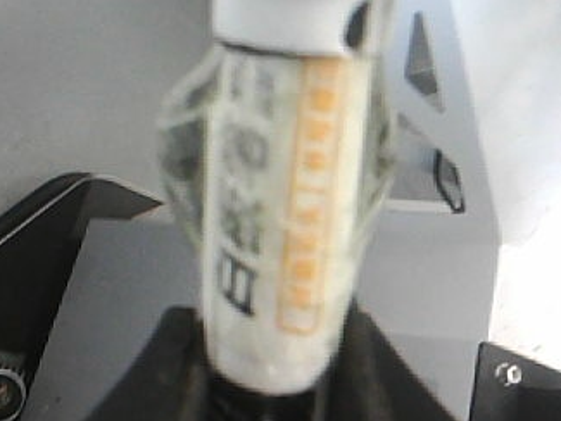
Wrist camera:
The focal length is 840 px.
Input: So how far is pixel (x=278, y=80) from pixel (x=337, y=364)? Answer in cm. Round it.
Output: 4 cm
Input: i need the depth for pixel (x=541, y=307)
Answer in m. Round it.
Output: 0.48 m
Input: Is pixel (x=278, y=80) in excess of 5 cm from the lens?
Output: yes
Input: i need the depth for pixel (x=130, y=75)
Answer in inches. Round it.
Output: 43 in
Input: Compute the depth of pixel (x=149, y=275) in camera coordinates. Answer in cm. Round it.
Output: 73 cm
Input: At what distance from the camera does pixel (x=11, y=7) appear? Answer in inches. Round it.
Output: 40 in
